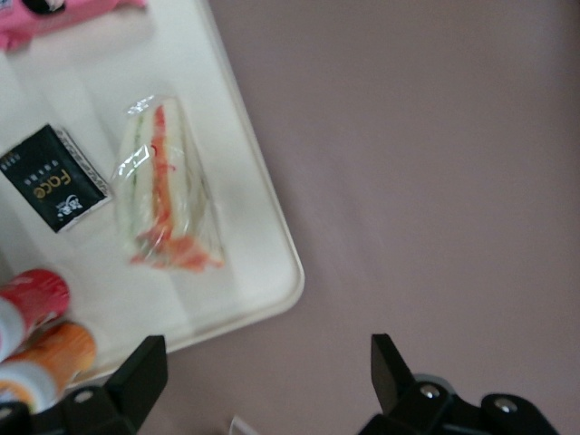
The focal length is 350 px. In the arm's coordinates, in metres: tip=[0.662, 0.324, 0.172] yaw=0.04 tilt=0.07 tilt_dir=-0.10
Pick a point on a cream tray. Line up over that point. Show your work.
Cream tray: pixel (263, 227)
Spot straight below the gripper: (271, 249)
Error right in the picture ≈ -0.007 m
Error up in the picture ≈ 0.021 m
Picture right, in the arm's axes = (cos(yaw), sin(yaw)) = (cos(0.04), sin(0.04)) = (0.999, 0.040)
Picture up, in the arm's axes = (-sin(yaw), cos(yaw)) = (-0.040, 0.999)
Move = error right × picture right + error up × picture up = -0.007 × (0.999, 0.040) + 0.021 × (-0.040, 0.999) = (-0.008, 0.021) m
Target = tip + move = (0.662, 0.324) + (-0.008, 0.021) = (0.654, 0.345) m
Distance to move = √((-0.008)² + 0.021²) = 0.022 m
Lined up before moving (within 0.02 m)? 0.022 ≥ 0.02, so no
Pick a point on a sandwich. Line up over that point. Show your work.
Sandwich: pixel (164, 190)
Spot straight below the gripper: (271, 249)
Error right in the picture ≈ -0.070 m
Error up in the picture ≈ 0.062 m
Picture right, in the arm's axes = (cos(yaw), sin(yaw)) = (cos(0.04), sin(0.04)) = (0.999, 0.040)
Picture up, in the arm's axes = (-sin(yaw), cos(yaw)) = (-0.040, 0.999)
Move = error right × picture right + error up × picture up = -0.070 × (0.999, 0.040) + 0.062 × (-0.040, 0.999) = (-0.072, 0.059) m
Target = tip + move = (0.662, 0.324) + (-0.072, 0.059) = (0.590, 0.383) m
Distance to move = √((-0.072)² + 0.059²) = 0.093 m
Lined up before moving (within 0.02 m)? 0.093 ≥ 0.02, so no
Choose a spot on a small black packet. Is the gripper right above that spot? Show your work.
Small black packet: pixel (54, 190)
Spot straight below the gripper: (271, 249)
Error right in the picture ≈ -0.172 m
Error up in the picture ≈ 0.062 m
Picture right, in the arm's axes = (cos(yaw), sin(yaw)) = (cos(0.04), sin(0.04)) = (0.999, 0.040)
Picture up, in the arm's axes = (-sin(yaw), cos(yaw)) = (-0.040, 0.999)
Move = error right × picture right + error up × picture up = -0.172 × (0.999, 0.040) + 0.062 × (-0.040, 0.999) = (-0.174, 0.055) m
Target = tip + move = (0.662, 0.324) + (-0.174, 0.055) = (0.488, 0.379) m
Distance to move = √((-0.174)² + 0.055²) = 0.182 m
Lined up (within 0.02 m)? 0.182 ≥ 0.02, so no
